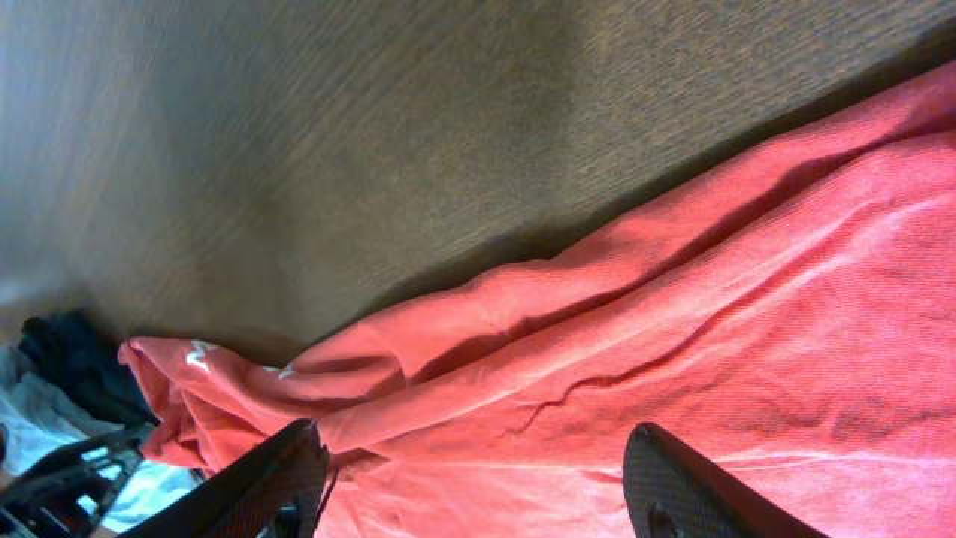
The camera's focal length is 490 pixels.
What is the separation between the fingertips and the fabric at column 738, row 320?
Options: 10 cm | 5 cm | 48 cm | 22 cm
10 cm
